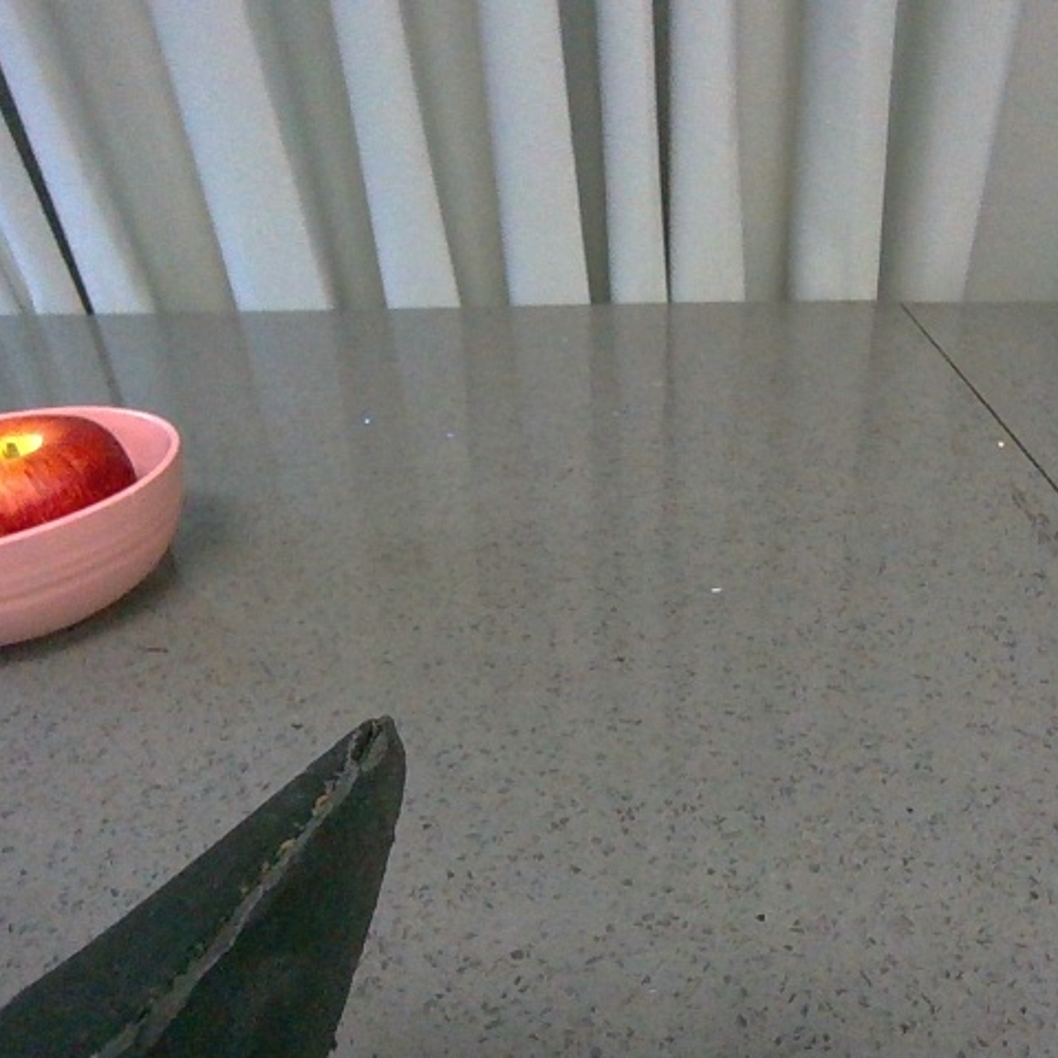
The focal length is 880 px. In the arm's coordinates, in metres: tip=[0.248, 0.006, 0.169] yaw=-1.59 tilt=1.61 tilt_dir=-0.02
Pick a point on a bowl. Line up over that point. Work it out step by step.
Bowl: pixel (54, 571)
Where the gripper would land: below the picture
Gap right in the picture: about -0.218 m
Gap up in the picture: about 0.180 m
Picture right, in the arm's axes = (cos(yaw), sin(yaw)) = (cos(-1.59), sin(-1.59)) = (-0.019, -1.000)
Picture up, in the arm's axes = (-sin(yaw), cos(yaw)) = (1.000, -0.019)
Move = gap right * picture right + gap up * picture up = -0.218 * (-0.019, -1.000) + 0.180 * (1.000, -0.019) = (0.184, 0.215) m
New position = tip + move = (0.248, 0.006) + (0.184, 0.215) = (0.432, 0.221) m
Distance to move = sqrt(0.184^2 + 0.215^2) = 0.283 m
Lined up before the move (within 0.02 m)? 0.283 >= 0.02, so no
